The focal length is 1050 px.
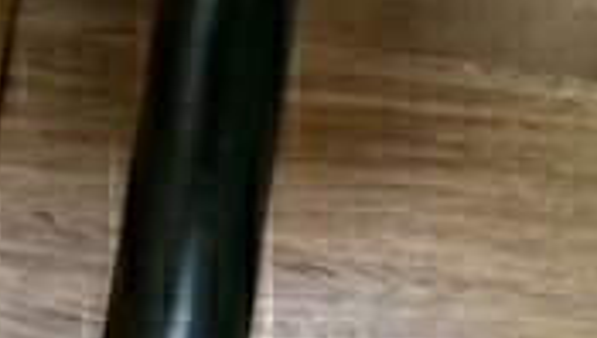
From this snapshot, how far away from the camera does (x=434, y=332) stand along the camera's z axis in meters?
0.217

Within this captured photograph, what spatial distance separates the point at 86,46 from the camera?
224mm

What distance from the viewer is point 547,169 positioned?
0.224 meters

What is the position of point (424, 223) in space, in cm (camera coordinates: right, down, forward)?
(2.6, 1.1, 22.1)

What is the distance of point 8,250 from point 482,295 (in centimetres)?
9.9

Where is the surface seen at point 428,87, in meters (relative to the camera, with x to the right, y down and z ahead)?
(0.027, -0.017, 0.225)

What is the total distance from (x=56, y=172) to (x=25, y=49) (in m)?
0.028

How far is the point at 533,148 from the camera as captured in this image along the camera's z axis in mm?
224

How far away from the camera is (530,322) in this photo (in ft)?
0.717

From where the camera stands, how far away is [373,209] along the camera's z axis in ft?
0.723

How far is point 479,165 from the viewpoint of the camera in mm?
223

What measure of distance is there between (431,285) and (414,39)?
0.170 feet

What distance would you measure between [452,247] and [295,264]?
32mm

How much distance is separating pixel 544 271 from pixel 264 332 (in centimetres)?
5.8

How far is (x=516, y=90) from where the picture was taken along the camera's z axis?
0.226 m

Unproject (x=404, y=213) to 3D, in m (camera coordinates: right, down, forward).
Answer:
(0.022, 0.009, 0.221)

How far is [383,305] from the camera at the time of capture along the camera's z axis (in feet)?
0.714

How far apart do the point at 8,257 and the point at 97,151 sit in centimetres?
2.9
